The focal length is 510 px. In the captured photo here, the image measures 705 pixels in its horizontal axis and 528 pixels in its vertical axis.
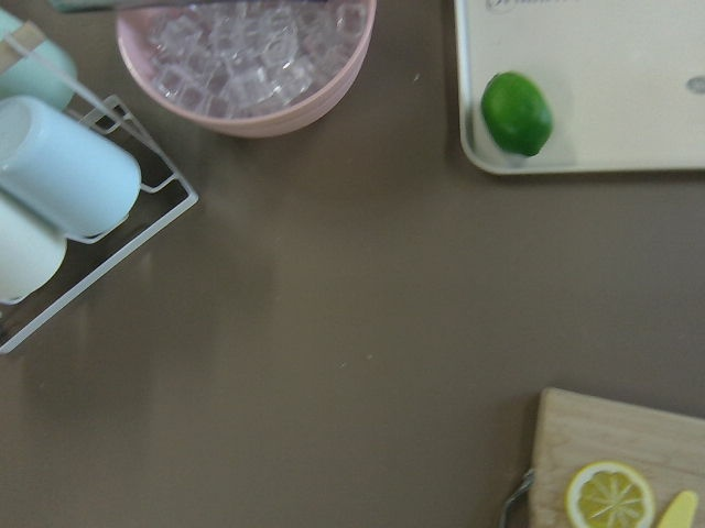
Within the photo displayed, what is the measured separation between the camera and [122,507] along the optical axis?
413 mm

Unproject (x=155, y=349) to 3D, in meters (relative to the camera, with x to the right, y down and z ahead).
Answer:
(-0.166, 0.069, 0.432)

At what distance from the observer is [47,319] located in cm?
44.8

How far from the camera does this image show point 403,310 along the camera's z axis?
0.414m

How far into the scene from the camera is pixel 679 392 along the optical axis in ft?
1.256

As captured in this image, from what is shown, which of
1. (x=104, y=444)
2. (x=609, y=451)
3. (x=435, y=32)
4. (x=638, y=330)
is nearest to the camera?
(x=609, y=451)

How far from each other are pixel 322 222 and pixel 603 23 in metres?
0.292

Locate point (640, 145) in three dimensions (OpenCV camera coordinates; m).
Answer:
(0.232, -0.098, 0.412)

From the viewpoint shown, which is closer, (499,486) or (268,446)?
(499,486)

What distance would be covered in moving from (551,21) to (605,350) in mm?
280

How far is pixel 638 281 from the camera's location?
397 mm

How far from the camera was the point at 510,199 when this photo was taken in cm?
42.0

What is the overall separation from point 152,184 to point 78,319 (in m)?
0.134

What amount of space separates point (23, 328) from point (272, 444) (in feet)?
0.799

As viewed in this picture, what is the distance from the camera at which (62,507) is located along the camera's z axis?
418 millimetres

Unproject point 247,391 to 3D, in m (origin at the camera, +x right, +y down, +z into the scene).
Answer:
(-0.086, 0.101, 0.417)

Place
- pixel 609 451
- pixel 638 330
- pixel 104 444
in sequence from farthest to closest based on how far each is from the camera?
1. pixel 104 444
2. pixel 638 330
3. pixel 609 451

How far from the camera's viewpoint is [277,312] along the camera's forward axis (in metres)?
0.426

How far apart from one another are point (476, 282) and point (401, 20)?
245 mm

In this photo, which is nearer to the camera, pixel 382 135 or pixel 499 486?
pixel 499 486

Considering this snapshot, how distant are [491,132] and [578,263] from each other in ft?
0.408

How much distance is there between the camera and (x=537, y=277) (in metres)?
0.406

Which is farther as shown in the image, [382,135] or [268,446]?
[382,135]
